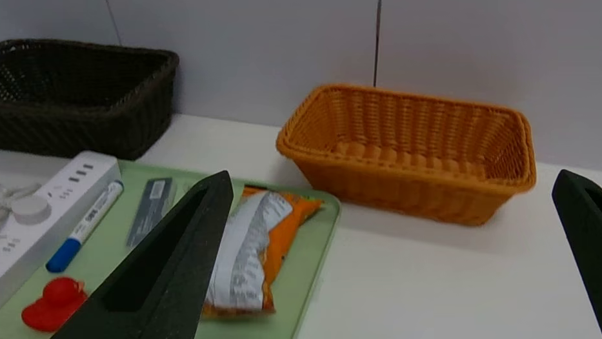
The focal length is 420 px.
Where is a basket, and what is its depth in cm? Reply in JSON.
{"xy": [424, 156], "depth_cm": 61.2}
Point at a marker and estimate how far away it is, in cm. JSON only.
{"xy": [63, 256], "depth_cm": 42.9}
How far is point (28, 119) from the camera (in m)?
0.513
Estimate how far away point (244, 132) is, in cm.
66.1
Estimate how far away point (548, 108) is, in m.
0.572
